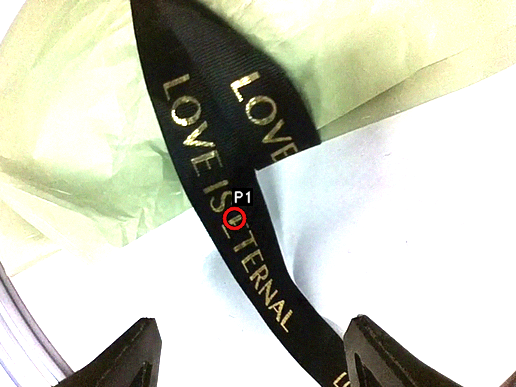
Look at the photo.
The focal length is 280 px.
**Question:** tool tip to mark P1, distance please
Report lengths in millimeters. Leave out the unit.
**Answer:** 44

